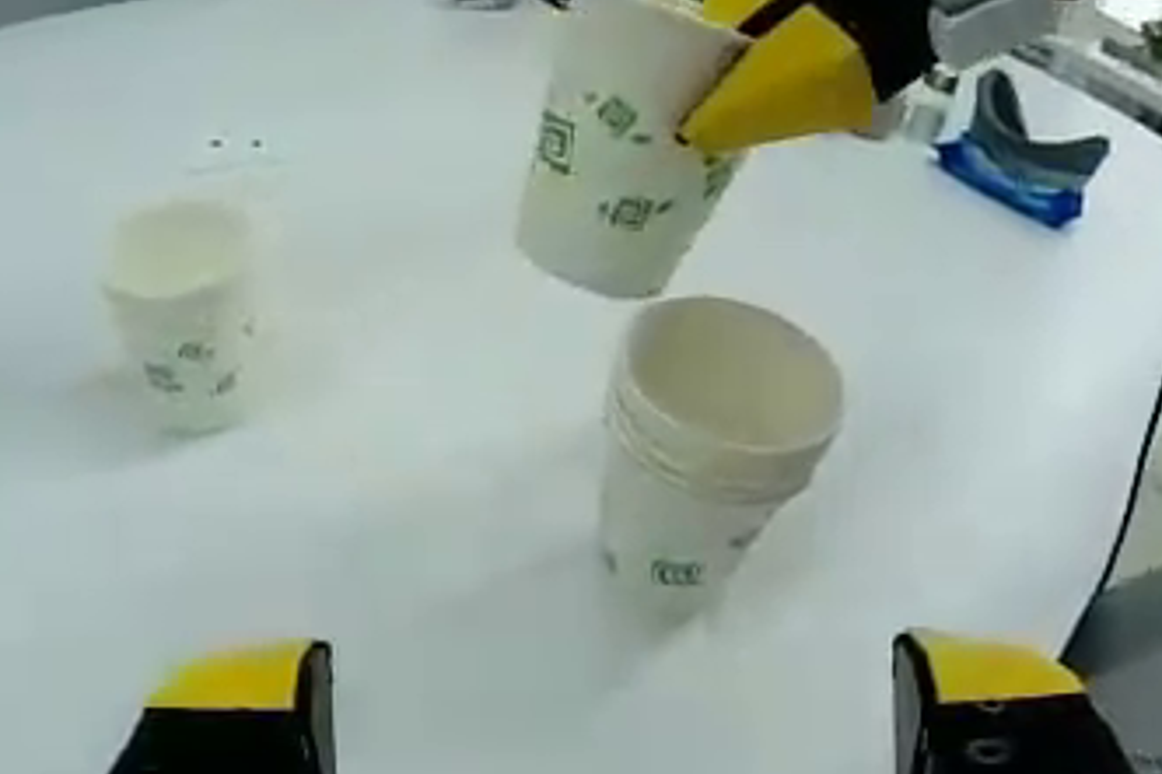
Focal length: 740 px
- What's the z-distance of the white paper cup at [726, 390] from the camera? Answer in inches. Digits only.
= 10.1
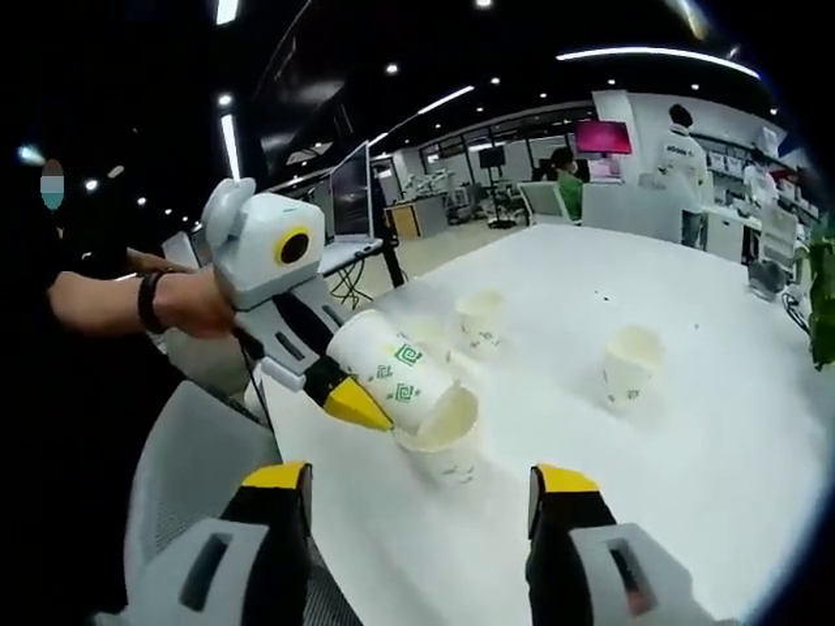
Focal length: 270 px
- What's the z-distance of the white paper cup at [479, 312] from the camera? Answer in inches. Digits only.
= 14.4
